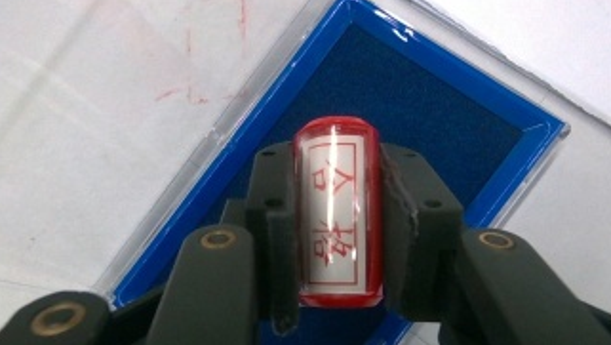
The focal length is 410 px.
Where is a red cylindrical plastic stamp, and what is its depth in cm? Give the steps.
Location: (335, 145)
Edges: (335, 116), (342, 307)
Size in the image = sqrt((342 - 335)**2 + (307 - 116)**2) = 191 px
Real size ~ 4.9 cm
Depth = focal length * real size / size in the image = 410 * 4.9 / 191 = 10.5 cm
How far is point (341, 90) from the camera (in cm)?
13.8
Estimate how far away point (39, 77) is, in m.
0.171
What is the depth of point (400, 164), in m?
0.102
